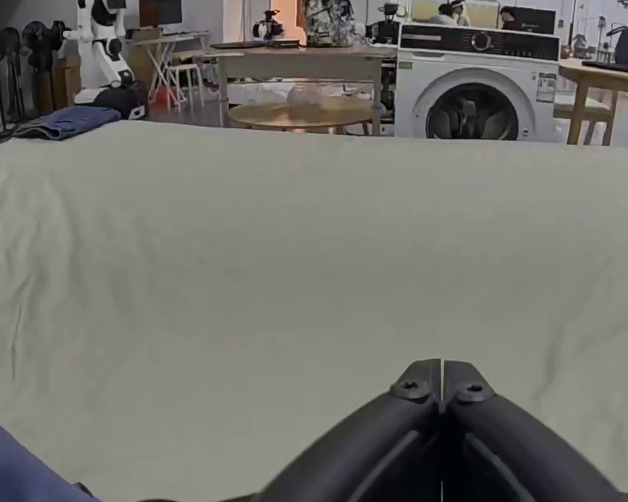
Operator: quick check: the point at 388,33 or the point at 527,5 closer to cam?
Robot: point at 388,33
Operator: Of the point at 112,189 and the point at 221,432, which is a longer way from the camera?
Robot: point at 112,189
Operator: is the point at 360,307 behind the point at 523,162 depth-wise
Write 1 for yes and 0 for no.
Robot: 0
Operator: Distance of the point at 585,421 from the lens in centimetres? Number only.
Robot: 25.8
Operator: how far is the point at 112,189 from the point at 388,33 in real life
(in centimetres) Number only.
Robot: 240.4
